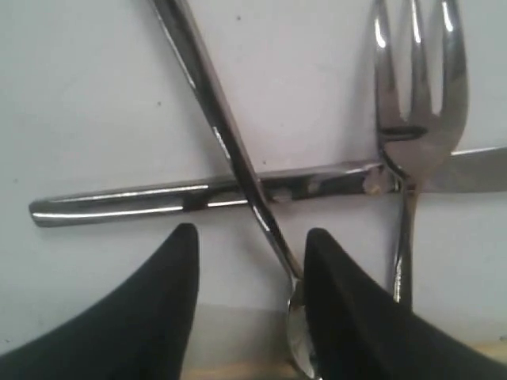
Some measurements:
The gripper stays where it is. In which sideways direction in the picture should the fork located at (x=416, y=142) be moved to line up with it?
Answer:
left
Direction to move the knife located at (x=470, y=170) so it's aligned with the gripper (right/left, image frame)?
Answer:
left
